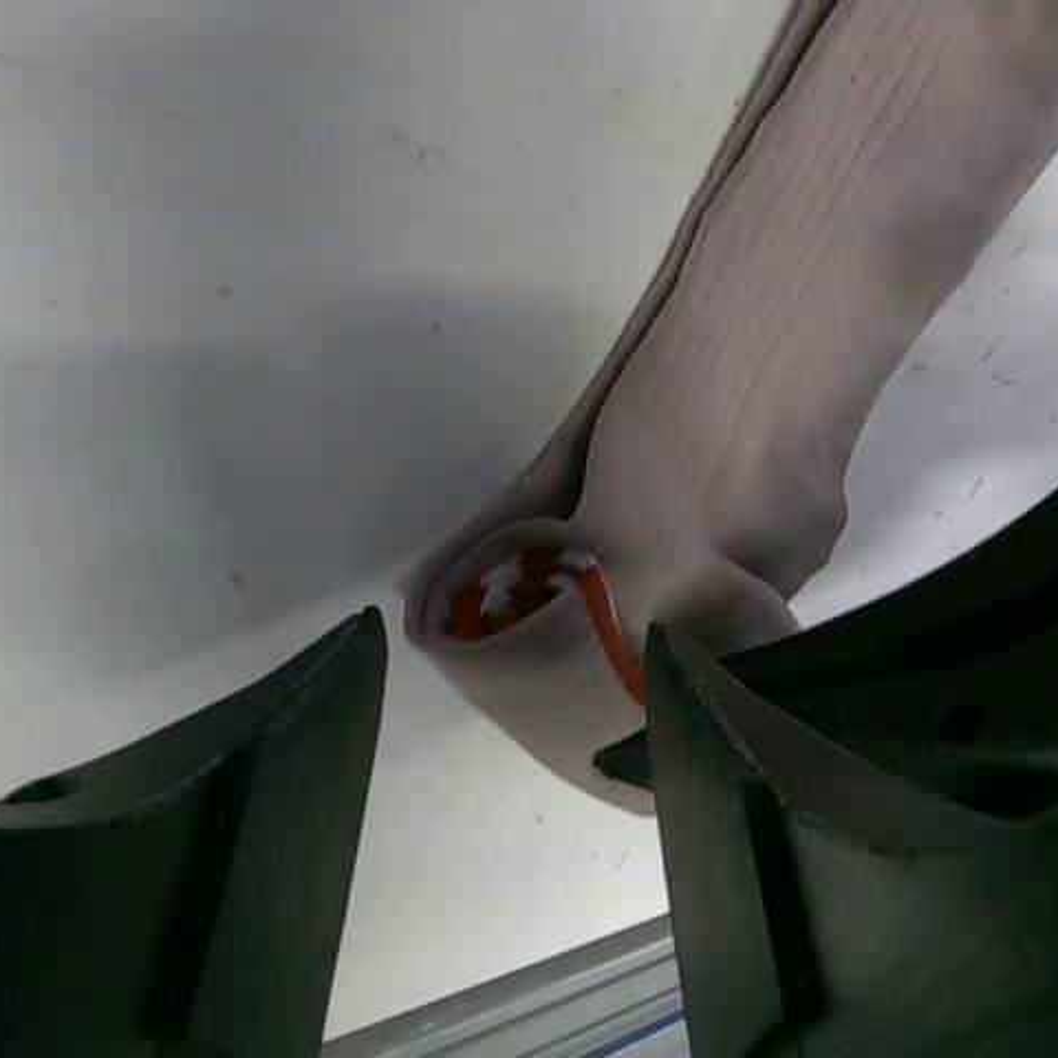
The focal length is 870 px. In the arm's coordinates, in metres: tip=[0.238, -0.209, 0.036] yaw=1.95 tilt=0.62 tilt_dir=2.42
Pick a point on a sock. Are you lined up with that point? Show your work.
Sock: pixel (895, 126)
Where the gripper would land if lowered vertically: (438, 550)
Error right in the picture: about 0.103 m
Error up in the picture: about 0.069 m
Picture right, in the arm's axes = (cos(yaw), sin(yaw)) = (cos(1.95), sin(1.95)) = (-0.370, 0.929)
Picture up, in the arm's axes = (-sin(yaw), cos(yaw)) = (-0.929, -0.370)
Move = error right * picture right + error up * picture up = 0.103 * (-0.370, 0.929) + 0.069 * (-0.929, -0.370) = (-0.102, 0.070) m
Goal = tip + move = (0.238, -0.209) + (-0.102, 0.070) = (0.136, -0.139) m
Length of the move = sqrt((-0.102)^2 + 0.070^2) = 0.124 m
Lined up (within 0.02 m)? 0.124 >= 0.02, so no
